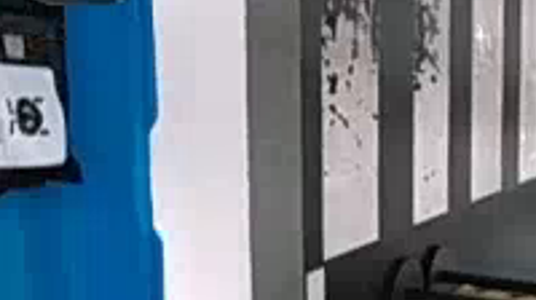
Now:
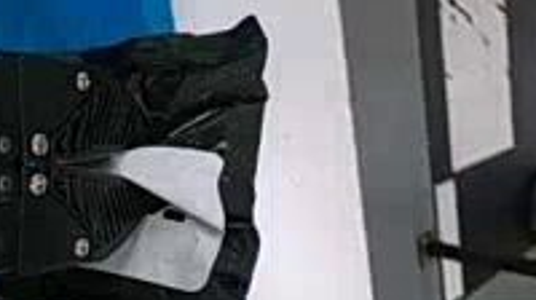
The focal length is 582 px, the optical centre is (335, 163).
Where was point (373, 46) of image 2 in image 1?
[261, 143]
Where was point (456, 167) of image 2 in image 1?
[327, 256]
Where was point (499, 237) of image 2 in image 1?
out of view
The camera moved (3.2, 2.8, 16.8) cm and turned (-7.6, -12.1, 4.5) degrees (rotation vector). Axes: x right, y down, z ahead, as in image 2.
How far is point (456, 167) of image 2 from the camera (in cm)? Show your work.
Match in image 1: (327, 256)
Lens distortion: small
With the camera's turn undone = (327, 256) rotated by (7.6, 12.1, -4.5) degrees = (455, 174)
Parallax in y = 174 - 167 = 7 px, too small to triangulate
Depth ~ 191.9 cm
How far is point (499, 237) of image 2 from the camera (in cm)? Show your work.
Match in image 1: out of view, so can't triangulate
Depth ~ 215.6 cm
